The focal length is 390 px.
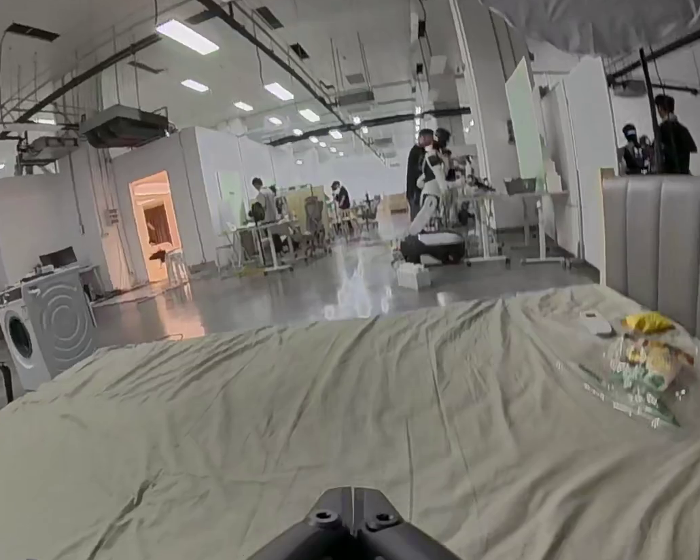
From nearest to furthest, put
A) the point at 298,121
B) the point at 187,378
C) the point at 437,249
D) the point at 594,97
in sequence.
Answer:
the point at 187,378, the point at 594,97, the point at 437,249, the point at 298,121

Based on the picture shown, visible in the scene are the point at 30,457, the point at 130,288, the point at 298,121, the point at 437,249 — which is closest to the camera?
the point at 30,457

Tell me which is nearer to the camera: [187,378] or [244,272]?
[187,378]

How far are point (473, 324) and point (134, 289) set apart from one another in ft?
24.17

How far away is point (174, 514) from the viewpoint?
429mm

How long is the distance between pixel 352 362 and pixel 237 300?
3.74 metres

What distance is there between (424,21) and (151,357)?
7.45 m

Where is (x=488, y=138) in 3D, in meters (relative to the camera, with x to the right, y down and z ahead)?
(2.040, -2.149, 5.340)

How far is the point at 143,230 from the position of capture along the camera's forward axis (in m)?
7.16

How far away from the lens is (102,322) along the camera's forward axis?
15.300ft

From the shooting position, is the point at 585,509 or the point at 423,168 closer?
the point at 585,509

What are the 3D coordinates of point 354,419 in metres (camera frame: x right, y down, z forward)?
(0.007, 0.236, 0.624)

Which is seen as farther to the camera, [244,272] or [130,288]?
[130,288]

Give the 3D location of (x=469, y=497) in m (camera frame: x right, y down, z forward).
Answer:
(0.146, 0.258, 0.399)

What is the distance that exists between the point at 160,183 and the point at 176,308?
3.88 metres

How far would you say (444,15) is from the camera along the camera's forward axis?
5.92 m

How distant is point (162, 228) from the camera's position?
7296 millimetres

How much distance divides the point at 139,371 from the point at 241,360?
0.35 metres

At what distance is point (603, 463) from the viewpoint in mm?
390

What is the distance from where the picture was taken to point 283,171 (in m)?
7.33

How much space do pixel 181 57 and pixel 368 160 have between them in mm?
4317

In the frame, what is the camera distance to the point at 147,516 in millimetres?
423

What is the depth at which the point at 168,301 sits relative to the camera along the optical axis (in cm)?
516.1
